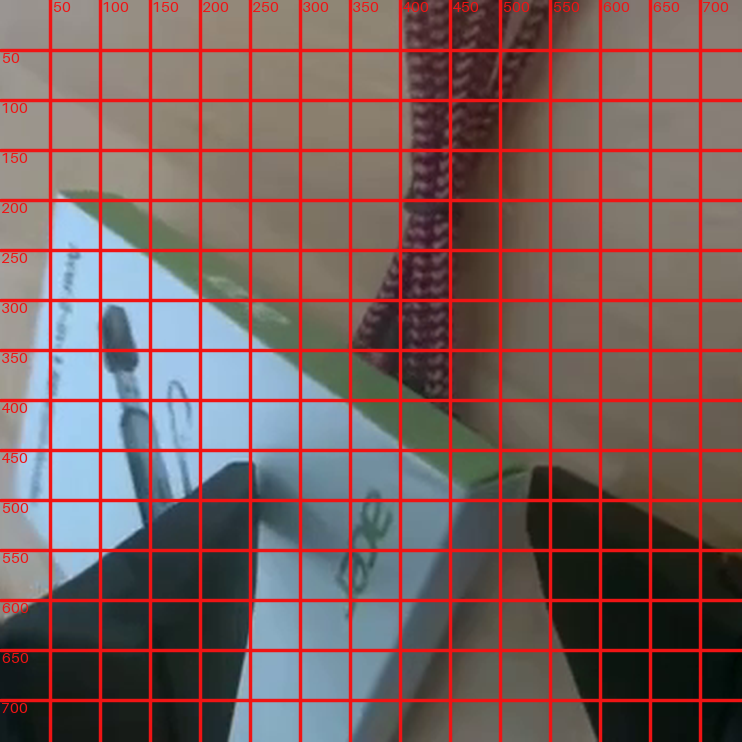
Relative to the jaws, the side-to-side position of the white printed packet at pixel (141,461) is 5cm to the left.
